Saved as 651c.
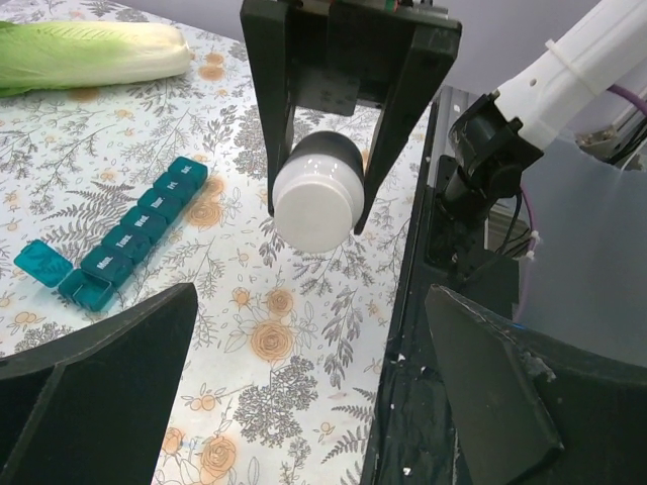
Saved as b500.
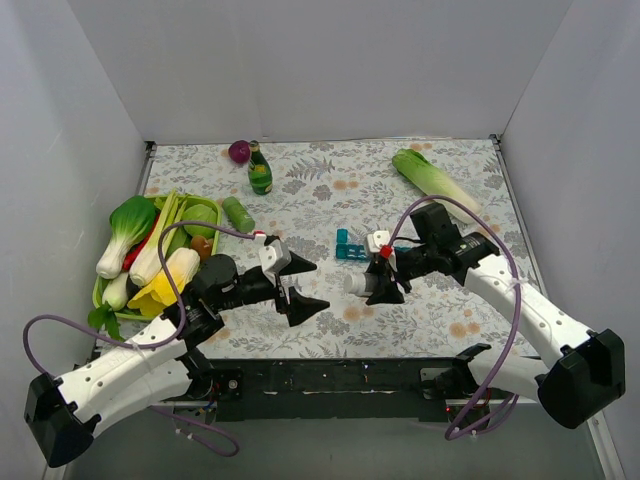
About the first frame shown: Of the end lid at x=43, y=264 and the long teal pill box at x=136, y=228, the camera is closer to the end lid.
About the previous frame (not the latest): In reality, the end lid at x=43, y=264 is 28 millimetres wide.
